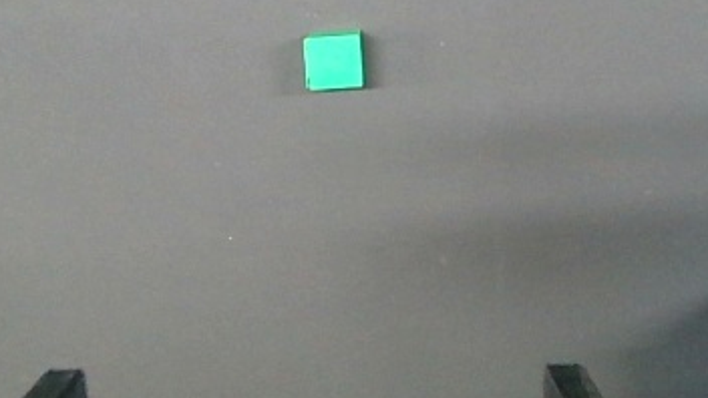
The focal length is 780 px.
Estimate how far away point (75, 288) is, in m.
0.594
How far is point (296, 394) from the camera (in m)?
0.609
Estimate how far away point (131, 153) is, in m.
0.570
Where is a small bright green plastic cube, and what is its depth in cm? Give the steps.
Location: (336, 61)
Opposite edges: (302, 61), (367, 61)
Apparent size = 367 - 302 = 65 px
Physical size ≈ 4.5 cm
Depth = focal length × physical size / apparent size = 780 × 4.5 / 65 = 54.0 cm
